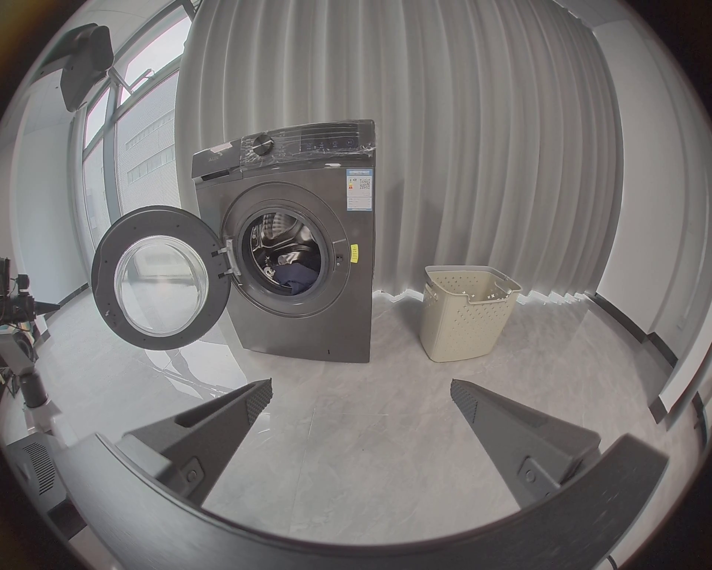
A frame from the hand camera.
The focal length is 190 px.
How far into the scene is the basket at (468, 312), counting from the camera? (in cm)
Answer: 62.3 cm
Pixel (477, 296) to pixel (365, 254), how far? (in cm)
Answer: 68.4 cm
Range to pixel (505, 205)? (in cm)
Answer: 89.4 cm
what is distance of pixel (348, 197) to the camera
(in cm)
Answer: 47.3 cm
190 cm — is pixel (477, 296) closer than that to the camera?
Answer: Yes
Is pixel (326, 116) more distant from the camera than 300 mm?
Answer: Yes
